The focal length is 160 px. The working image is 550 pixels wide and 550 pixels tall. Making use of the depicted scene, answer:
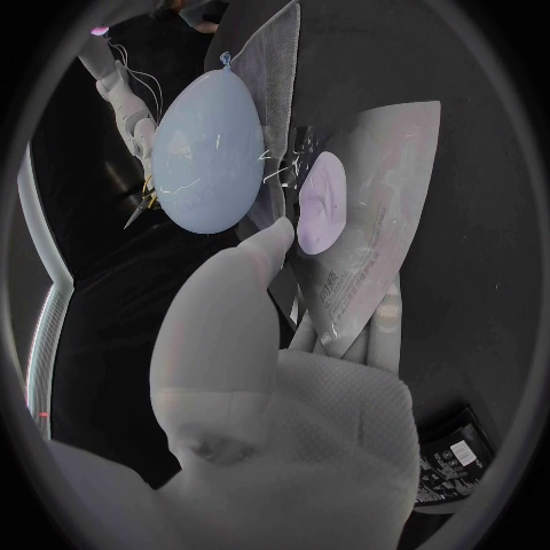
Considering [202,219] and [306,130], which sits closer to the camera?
[306,130]

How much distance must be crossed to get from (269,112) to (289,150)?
0.187 ft

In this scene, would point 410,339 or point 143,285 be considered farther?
point 143,285

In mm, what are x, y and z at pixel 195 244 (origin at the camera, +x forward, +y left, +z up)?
(1062, 603, 183)

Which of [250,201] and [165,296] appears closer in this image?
[250,201]

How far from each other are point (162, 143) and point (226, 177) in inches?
3.51

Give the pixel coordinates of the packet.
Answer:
(379, 150)

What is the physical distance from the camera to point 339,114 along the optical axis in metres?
0.104

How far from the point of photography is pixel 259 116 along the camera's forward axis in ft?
0.612

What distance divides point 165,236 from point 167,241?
71mm

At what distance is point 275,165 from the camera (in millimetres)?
201

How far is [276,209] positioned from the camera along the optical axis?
0.242 metres

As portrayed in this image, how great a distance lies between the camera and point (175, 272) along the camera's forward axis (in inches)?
35.91

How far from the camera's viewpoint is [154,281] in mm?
856

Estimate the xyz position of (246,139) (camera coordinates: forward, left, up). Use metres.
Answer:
(0.163, 0.036, 0.135)

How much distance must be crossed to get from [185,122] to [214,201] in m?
0.086

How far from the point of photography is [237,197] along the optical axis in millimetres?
197

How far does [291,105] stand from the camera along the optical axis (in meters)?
0.146
